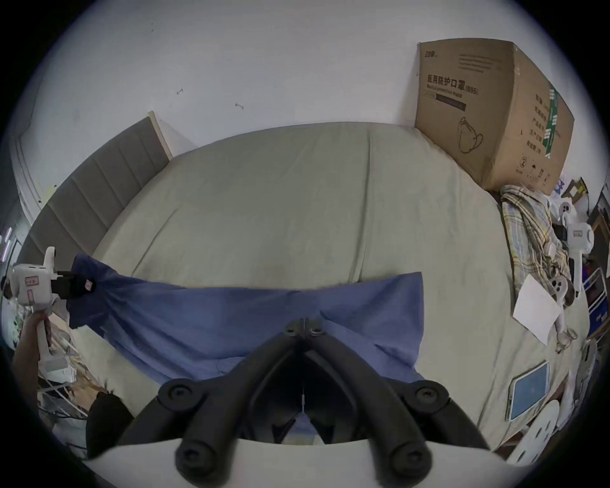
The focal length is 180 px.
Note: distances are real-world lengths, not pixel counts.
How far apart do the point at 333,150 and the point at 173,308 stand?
1.884 feet

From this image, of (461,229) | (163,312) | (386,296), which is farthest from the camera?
(461,229)

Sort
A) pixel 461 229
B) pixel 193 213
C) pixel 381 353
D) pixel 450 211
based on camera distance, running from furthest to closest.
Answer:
pixel 193 213
pixel 450 211
pixel 461 229
pixel 381 353

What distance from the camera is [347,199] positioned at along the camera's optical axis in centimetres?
34.9

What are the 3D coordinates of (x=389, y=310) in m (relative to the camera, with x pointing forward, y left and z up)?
(0.192, -0.101, -0.080)

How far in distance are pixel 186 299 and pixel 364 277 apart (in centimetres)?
28.2

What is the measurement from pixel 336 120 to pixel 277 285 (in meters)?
0.882

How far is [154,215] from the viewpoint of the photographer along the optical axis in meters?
0.441

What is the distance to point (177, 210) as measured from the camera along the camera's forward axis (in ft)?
1.389

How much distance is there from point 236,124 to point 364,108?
678 millimetres

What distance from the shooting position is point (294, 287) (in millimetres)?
244

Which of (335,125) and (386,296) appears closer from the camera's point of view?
(386,296)

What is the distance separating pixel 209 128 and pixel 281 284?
1.053 metres

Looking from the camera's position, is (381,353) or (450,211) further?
(450,211)

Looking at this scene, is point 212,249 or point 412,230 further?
point 212,249

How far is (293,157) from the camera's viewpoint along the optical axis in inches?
20.02

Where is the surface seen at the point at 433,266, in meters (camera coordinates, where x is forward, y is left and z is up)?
(0.233, -0.200, -0.034)

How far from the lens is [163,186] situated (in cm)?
58.3

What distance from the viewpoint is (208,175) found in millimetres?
533

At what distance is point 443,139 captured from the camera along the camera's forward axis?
0.507 metres

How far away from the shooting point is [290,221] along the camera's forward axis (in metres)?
0.326

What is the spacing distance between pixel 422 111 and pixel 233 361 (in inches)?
43.76

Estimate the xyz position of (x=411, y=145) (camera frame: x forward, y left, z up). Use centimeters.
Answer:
(52.2, -39.0, 36.2)
